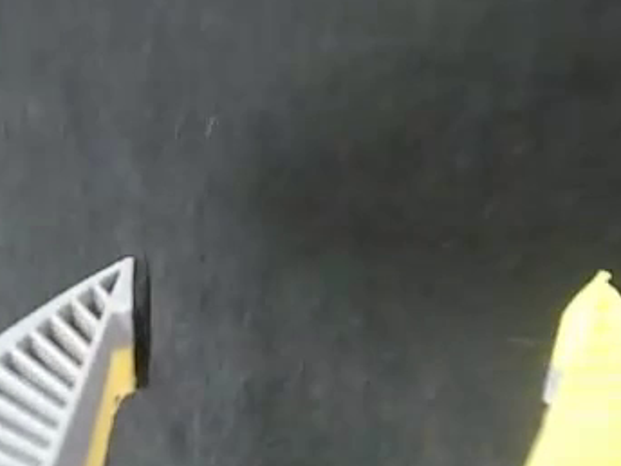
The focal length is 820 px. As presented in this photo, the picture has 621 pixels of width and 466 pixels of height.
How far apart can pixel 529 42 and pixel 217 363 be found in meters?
0.082

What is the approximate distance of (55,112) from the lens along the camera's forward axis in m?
0.151

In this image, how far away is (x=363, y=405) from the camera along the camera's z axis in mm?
162

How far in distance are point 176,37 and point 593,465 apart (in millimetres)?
100

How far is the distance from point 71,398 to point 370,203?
2.99 inches

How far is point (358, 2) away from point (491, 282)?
0.057 meters

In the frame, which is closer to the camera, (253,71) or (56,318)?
(56,318)

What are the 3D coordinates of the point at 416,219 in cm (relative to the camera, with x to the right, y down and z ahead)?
(1.9, -0.3, 15.7)

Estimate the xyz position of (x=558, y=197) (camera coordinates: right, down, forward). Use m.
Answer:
(0.044, -0.007, 0.157)

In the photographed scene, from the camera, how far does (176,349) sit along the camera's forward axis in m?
0.159

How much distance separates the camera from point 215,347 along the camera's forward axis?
0.160 m

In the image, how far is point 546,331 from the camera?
161mm

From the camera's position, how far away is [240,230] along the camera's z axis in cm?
15.6

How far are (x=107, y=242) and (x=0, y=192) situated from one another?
23 mm

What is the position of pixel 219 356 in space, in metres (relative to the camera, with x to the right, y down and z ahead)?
(-0.018, 0.024, 0.160)

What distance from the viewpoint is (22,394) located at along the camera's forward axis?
0.310ft

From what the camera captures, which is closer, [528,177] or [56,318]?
[56,318]

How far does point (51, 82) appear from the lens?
15.0 cm

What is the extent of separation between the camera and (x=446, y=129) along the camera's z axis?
154mm

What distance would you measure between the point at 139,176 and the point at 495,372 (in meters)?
0.075
